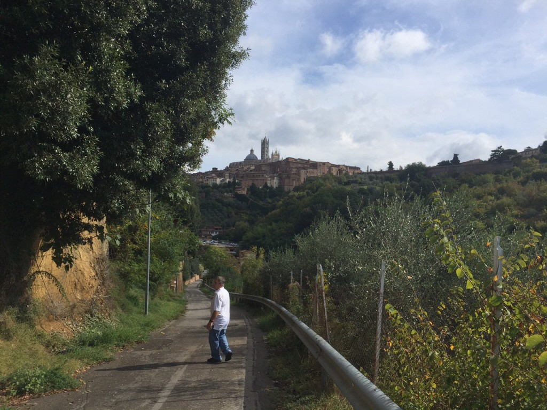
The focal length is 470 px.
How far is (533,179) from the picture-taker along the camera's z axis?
45625mm

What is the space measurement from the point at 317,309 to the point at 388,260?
3365mm

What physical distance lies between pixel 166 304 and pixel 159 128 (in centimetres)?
1783

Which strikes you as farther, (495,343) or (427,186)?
(427,186)

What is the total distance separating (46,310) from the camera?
29.7 feet

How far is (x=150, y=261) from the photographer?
19344 mm

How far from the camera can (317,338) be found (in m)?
6.37

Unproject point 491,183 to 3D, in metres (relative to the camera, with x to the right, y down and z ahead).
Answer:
(21.28, -2.06, 45.84)

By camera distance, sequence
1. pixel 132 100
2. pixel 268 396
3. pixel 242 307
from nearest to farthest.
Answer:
1. pixel 268 396
2. pixel 132 100
3. pixel 242 307

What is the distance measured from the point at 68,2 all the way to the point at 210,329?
5.71 metres

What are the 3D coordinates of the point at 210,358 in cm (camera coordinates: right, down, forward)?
(-117, 284, 869)

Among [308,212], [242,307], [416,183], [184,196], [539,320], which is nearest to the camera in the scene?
[539,320]

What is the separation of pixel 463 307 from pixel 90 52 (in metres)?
5.87

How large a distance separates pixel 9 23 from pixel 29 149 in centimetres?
182

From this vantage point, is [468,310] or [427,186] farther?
[427,186]

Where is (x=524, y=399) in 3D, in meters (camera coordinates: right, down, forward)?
(1.45, 1.12, 2.70)

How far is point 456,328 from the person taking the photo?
3.88m

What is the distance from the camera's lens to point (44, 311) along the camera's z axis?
8.90 metres

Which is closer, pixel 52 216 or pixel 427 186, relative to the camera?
pixel 52 216

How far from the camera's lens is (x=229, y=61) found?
30.8 feet

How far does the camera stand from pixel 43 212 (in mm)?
7699

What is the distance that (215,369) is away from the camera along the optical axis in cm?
806

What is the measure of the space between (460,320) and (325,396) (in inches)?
110
